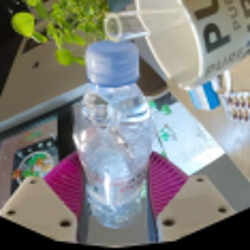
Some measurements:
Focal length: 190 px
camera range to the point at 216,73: 10.8 cm
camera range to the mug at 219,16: 7.9 cm
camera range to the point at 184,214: 7.9 cm
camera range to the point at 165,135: 125.2 cm
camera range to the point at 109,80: 9.1 cm
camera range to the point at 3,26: 343.2 cm
